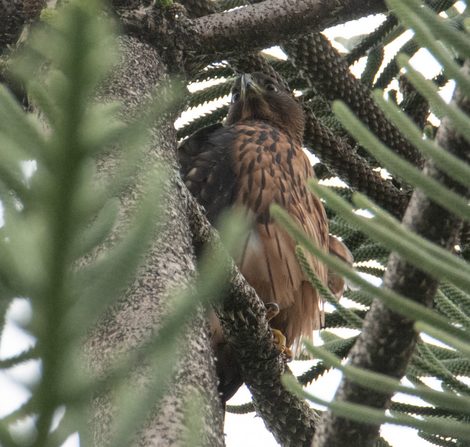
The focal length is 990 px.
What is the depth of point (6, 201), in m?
0.52
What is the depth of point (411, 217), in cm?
61.2
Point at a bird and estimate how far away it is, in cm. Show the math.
Position in the image: (251, 189)
Opposite edges: (244, 74), (288, 356)
Apparent size = √((288 - 244)² + (356 - 74)²) = 285 px
Real size ≈ 35.0 cm
Distance from the camera = focal length × real size / apparent size = 990 × 35.0 / 285 = 121.6 cm
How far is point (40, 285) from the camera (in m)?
0.52
